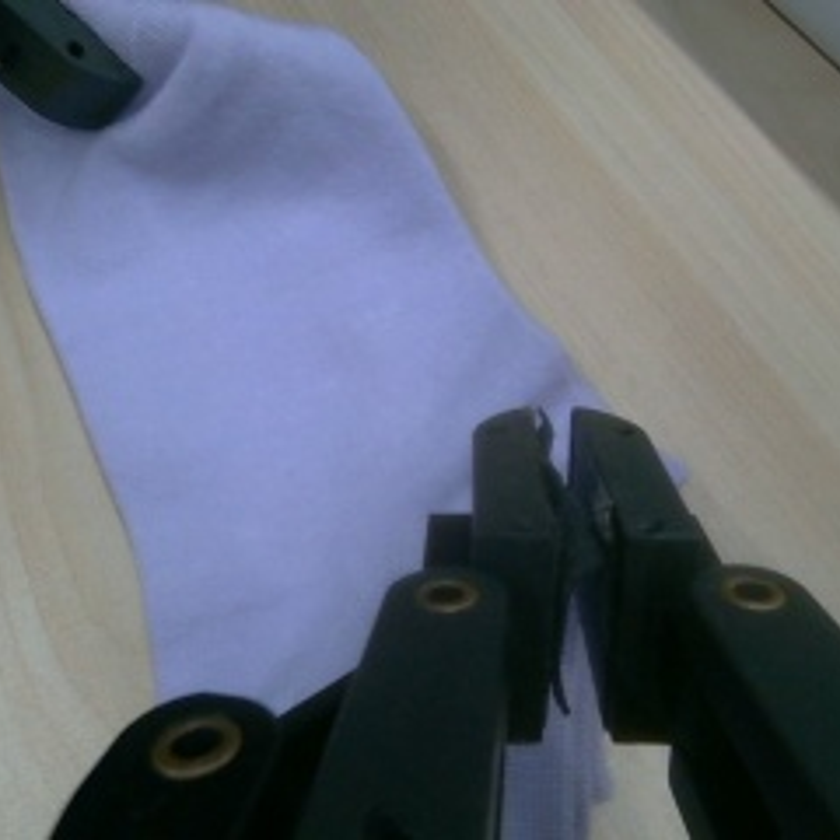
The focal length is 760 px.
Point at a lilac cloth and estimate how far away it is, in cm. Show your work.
Position in the image: (295, 337)
Endpoints: (86, 421), (440, 182)
Size in the image = √((440 - 86)² + (421 - 182)²) = 427 px
Physical size ≈ 8.5 cm
Distance = focal length · physical size / size in the image = 760 · 8.5 / 427 = 15.1 cm
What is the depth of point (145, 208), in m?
0.160
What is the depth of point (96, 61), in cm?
14.8
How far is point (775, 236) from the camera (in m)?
0.169
